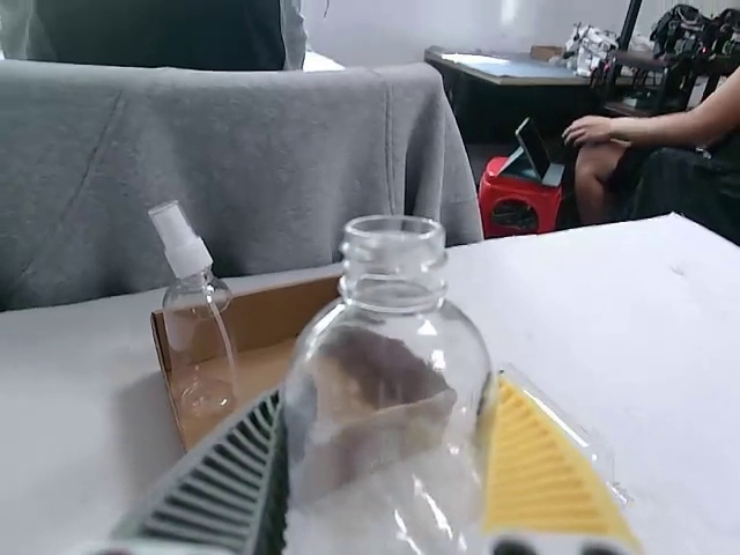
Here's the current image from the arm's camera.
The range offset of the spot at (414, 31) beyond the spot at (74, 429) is 74.9 inches.
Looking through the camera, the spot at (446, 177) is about 21.8 inches away.
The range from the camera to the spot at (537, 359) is 16.4 inches.
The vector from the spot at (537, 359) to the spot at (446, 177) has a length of 8.9 inches.
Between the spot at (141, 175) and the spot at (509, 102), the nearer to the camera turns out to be the spot at (141, 175).
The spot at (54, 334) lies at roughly 17.2 inches from the camera.
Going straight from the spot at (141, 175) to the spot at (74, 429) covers 8.4 inches.
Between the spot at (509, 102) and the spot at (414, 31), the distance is 20.3 inches.
